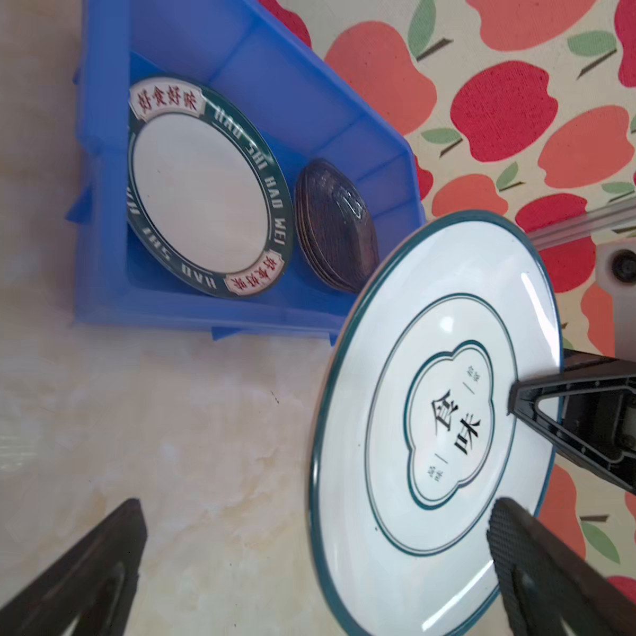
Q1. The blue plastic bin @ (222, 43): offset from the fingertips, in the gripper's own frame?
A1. Using the gripper's own axes, the move from the fingertips to the blue plastic bin @ (222, 43) is 7.5 centimeters left, 14.1 centimeters up and 29.6 centimeters forward.

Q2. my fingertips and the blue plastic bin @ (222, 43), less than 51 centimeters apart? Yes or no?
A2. yes

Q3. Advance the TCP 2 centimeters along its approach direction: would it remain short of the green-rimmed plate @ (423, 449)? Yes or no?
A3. yes

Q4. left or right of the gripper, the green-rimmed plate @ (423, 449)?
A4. With the gripper as reference, the green-rimmed plate @ (423, 449) sits to the right.

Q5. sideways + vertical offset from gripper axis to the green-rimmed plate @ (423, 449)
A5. To center the green-rimmed plate @ (423, 449) on the tool axis, the gripper moves 4.7 centimeters right and 3.2 centimeters down.

